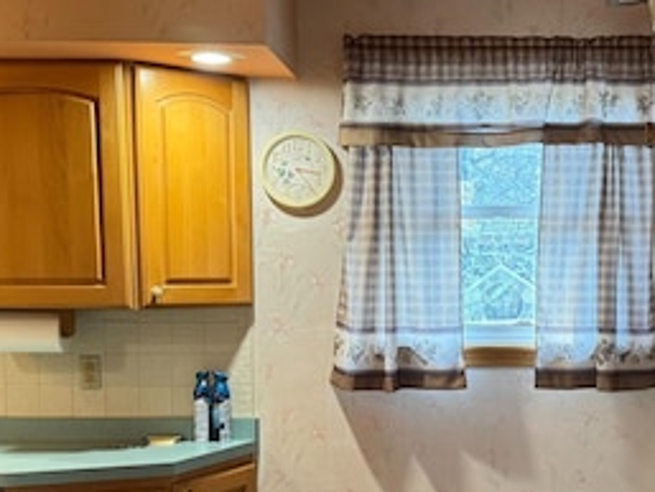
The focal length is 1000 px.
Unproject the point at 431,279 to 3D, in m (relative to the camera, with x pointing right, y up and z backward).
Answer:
(0.35, -0.11, -3.32)

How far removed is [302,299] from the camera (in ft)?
11.4

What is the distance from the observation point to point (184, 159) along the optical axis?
10.9 feet

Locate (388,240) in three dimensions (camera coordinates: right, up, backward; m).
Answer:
(0.21, 0.01, -3.33)

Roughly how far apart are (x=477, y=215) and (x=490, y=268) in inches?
7.5

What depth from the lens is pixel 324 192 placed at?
3450 millimetres

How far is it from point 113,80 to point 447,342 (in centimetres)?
131

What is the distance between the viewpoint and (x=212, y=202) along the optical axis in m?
3.38

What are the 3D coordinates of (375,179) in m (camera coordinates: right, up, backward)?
(0.17, 0.21, -3.34)

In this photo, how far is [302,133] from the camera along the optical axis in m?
3.47

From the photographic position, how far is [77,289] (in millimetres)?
3176

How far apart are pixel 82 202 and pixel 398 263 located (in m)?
0.99

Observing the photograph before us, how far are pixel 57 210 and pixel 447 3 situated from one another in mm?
1423

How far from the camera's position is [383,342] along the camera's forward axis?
10.8 ft

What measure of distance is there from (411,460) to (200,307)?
89 cm

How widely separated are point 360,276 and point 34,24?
1.19m

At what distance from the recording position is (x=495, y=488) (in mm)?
3364

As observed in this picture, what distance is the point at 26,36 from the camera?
300 centimetres
